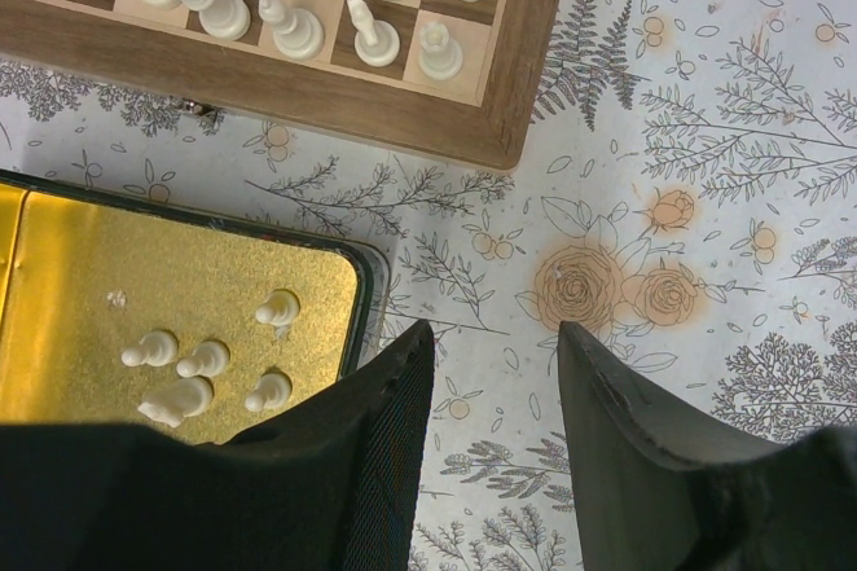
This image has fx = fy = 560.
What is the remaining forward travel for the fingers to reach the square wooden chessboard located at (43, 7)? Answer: ~147 mm
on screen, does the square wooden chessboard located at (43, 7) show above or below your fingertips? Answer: above
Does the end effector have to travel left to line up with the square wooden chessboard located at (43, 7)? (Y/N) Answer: Y
